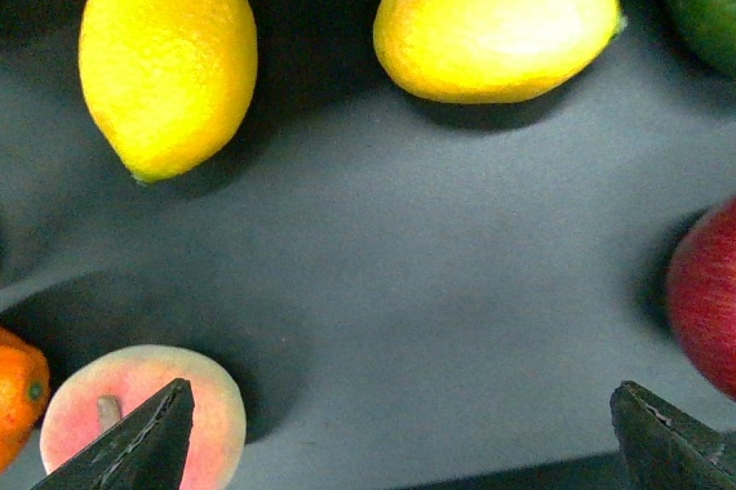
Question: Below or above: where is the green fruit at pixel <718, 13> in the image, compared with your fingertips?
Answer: The green fruit at pixel <718, 13> appears above the fingertips in the image.

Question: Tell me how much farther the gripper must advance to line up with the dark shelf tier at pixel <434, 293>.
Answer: Approximately 11.5 cm.

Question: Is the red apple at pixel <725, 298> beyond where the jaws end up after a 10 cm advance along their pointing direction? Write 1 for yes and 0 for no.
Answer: 0

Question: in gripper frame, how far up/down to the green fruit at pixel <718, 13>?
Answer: Move the gripper 6.3 cm up.

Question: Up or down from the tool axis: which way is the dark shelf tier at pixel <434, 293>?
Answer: Shift down.

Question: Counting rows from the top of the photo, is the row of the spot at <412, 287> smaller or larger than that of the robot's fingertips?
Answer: The row number is smaller for the spot at <412, 287>.

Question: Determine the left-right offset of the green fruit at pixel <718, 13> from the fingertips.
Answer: From here, 10.4 cm right.

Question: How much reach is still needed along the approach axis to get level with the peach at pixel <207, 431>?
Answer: The peach at pixel <207, 431>: 7.5 cm.

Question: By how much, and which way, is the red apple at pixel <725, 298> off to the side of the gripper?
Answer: Just about 9.9 cm right.

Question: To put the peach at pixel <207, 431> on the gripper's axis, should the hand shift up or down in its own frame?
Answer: Move the gripper down.

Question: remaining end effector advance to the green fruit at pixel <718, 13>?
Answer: Something like 10.4 cm.

